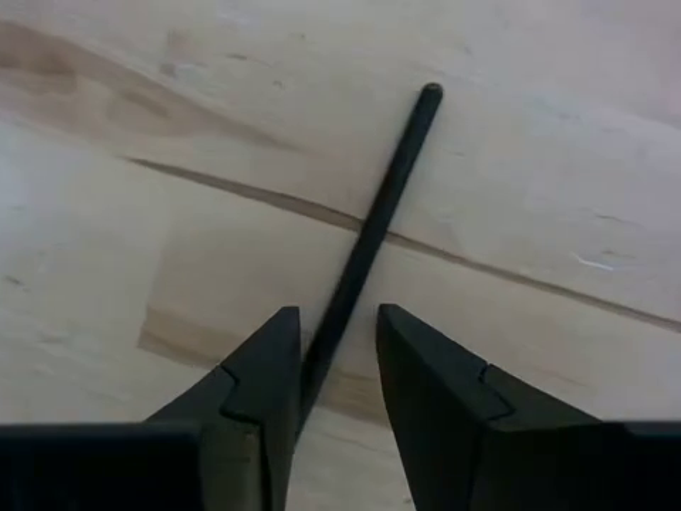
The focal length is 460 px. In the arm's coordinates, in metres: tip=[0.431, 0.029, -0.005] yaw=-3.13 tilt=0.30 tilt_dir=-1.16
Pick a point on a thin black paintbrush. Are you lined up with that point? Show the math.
Thin black paintbrush: at (371, 233)
Where the gripper would land: (348, 333)
Offset right in the image ~ 0.005 m
Offset up in the image ~ 0.024 m
Image right, in the arm's axes = (cos(yaw), sin(yaw)) = (cos(-3.13), sin(-3.13)) = (-1.000, -0.012)
Image up, in the arm's axes = (-sin(yaw), cos(yaw)) = (0.012, -1.000)
Move = offset right * image right + offset up * image up = 0.005 * (-1.000, -0.012) + 0.024 * (0.012, -1.000) = (-0.005, -0.024) m
Target = tip + move = (0.431, 0.029) + (-0.005, -0.024) = (0.426, 0.005) m
Distance to move = sqrt((-0.005)**2 + (-0.024)**2) = 0.025 m
Lined up (within 0.02 m)? 0.025 >= 0.02, so no
